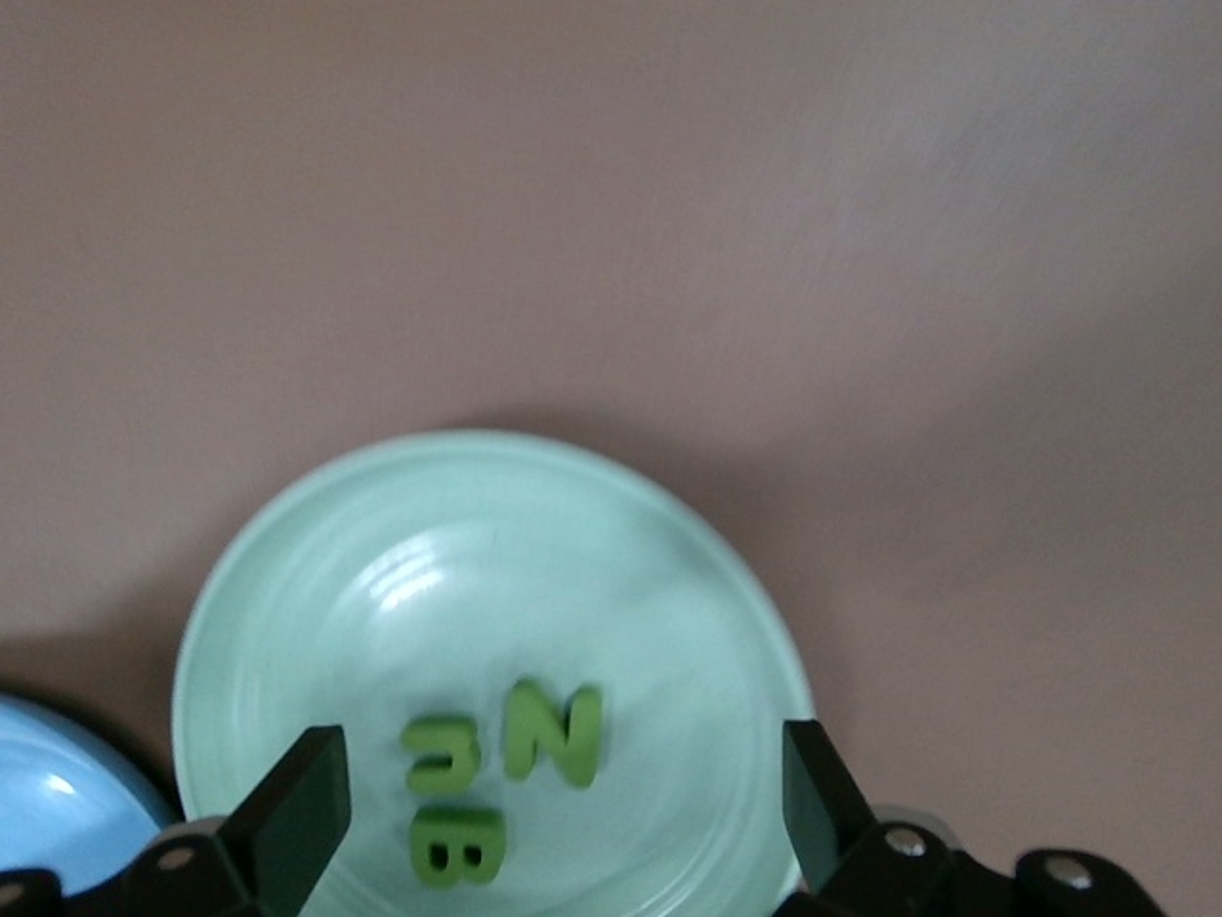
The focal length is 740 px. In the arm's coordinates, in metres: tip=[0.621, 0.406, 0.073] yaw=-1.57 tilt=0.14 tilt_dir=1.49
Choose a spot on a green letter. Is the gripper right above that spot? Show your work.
Green letter: pixel (537, 726)
Going straight down, the gripper lands at: (610, 626)
Offset right in the image ≈ -0.023 m
Offset up in the image ≈ -0.034 m
Image right, in the arm's axes = (cos(yaw), sin(yaw)) = (cos(-1.57), sin(-1.57)) = (0.001, -1.000)
Image up, in the arm's axes = (-sin(yaw), cos(yaw)) = (1.000, 0.001)
Move = offset right · image right + offset up · image up = -0.023 · (0.001, -1.000) + (-0.034) · (1.000, 0.001) = (-0.034, 0.023) m
Target = tip + move = (0.621, 0.406) + (-0.034, 0.023) = (0.587, 0.429) m
Distance to move = √((-0.034)² + 0.023²) = 0.041 m
Lined up (within 0.02 m)? 0.041 ≥ 0.02, so no
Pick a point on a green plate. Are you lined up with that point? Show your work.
Green plate: pixel (440, 577)
Going straight down, the gripper lands at: (610, 626)
Offset right in the image ≈ -0.055 m
Offset up in the image ≈ 0.014 m
Image right, in the arm's axes = (cos(yaw), sin(yaw)) = (cos(-1.57), sin(-1.57)) = (0.001, -1.000)
Image up, in the arm's axes = (-sin(yaw), cos(yaw)) = (1.000, 0.001)
Move = offset right · image right + offset up · image up = -0.055 · (0.001, -1.000) + 0.014 · (1.000, 0.001) = (0.014, 0.055) m
Target = tip + move = (0.621, 0.406) + (0.014, 0.055) = (0.635, 0.461) m
Distance to move = √(0.014² + 0.055²) = 0.057 m
Lined up (within 0.02 m)? 0.057 ≥ 0.02, so no
